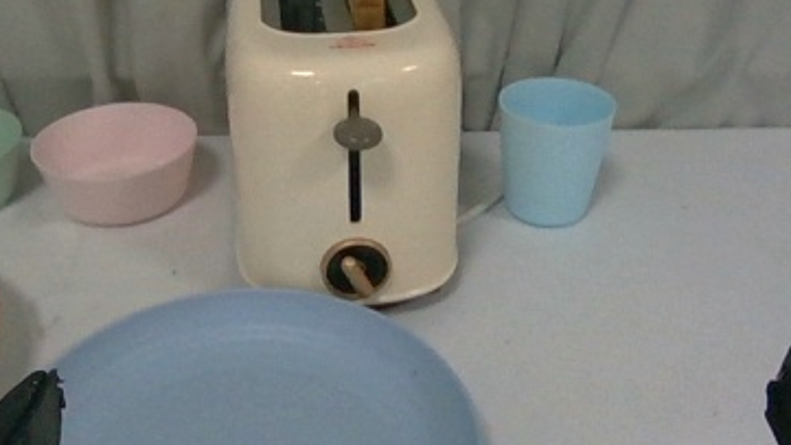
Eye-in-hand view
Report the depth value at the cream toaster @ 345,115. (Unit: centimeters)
44.6
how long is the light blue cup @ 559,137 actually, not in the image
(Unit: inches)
4.1
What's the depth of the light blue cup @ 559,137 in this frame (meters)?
0.555
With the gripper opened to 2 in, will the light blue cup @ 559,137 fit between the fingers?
No.
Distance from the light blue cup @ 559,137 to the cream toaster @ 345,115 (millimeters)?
178
